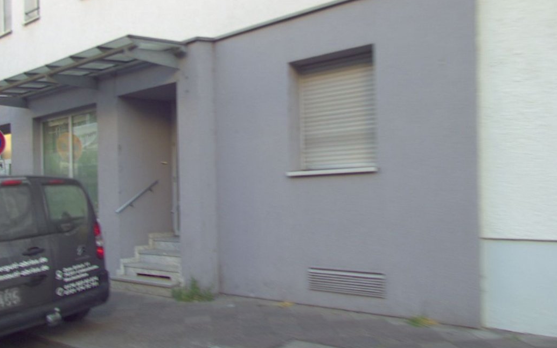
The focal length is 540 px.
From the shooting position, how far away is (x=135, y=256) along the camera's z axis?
8.45 meters

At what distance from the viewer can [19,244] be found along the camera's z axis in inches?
193

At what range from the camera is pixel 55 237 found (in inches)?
208

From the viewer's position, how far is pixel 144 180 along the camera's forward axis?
855 cm

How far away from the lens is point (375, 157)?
20.7 feet

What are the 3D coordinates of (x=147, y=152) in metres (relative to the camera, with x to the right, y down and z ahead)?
(-2.13, -0.33, 8.62)

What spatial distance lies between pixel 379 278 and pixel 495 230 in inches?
50.5

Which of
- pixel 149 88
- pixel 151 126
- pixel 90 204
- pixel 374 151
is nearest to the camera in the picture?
pixel 90 204

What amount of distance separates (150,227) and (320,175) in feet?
10.8

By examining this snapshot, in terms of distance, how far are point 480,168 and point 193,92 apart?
380 centimetres

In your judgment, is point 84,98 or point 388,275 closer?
point 388,275

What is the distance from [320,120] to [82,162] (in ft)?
15.6

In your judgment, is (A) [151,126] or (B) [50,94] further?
(B) [50,94]

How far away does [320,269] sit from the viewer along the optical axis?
6.33m

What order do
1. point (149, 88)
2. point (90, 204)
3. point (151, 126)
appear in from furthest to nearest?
point (151, 126) → point (149, 88) → point (90, 204)

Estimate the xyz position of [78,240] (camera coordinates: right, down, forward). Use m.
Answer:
(-2.09, 0.68, 5.46)

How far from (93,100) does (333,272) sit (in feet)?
16.4

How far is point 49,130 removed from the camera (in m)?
10.2

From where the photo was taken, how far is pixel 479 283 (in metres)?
5.26

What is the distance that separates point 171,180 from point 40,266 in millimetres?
3901

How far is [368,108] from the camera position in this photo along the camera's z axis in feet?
21.0

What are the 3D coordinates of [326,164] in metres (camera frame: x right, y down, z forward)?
(0.58, -0.11, 6.72)
